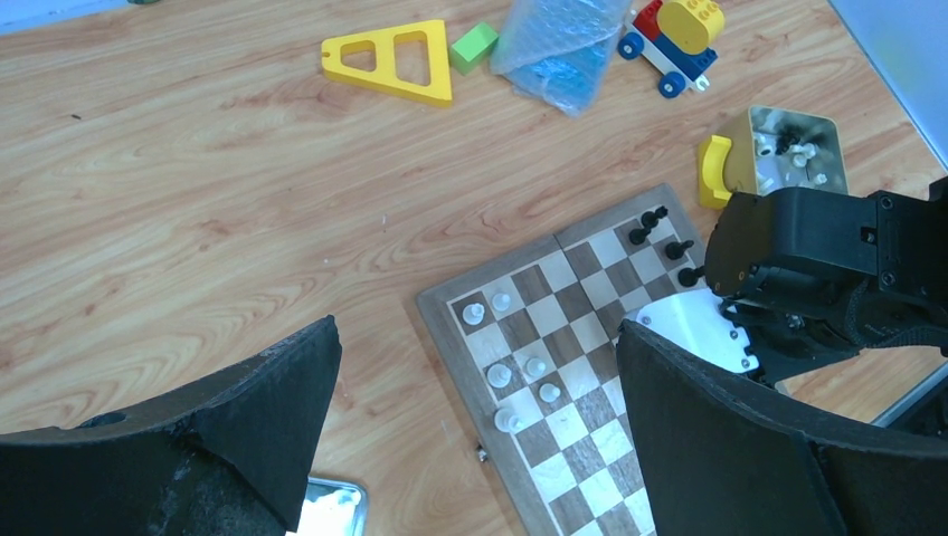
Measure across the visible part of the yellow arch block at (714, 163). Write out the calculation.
Real size ≈ 8.1 cm
Edge pixels: (713, 208), (715, 135)
Size in pixels = √((715 − 713)² + (208 − 135)²) = 73 px
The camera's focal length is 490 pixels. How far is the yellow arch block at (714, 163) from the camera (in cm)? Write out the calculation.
Distance from the camera = focal length × real size ÷ size in pixels = 490 × 8.1 ÷ 73 = 54.4 cm
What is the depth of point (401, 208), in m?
0.459
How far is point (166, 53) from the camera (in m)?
0.451
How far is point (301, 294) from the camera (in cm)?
42.2
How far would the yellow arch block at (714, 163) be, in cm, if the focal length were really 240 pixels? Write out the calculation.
Distance from the camera = focal length × real size ÷ size in pixels = 240 × 8.1 ÷ 73 = 26.6 cm
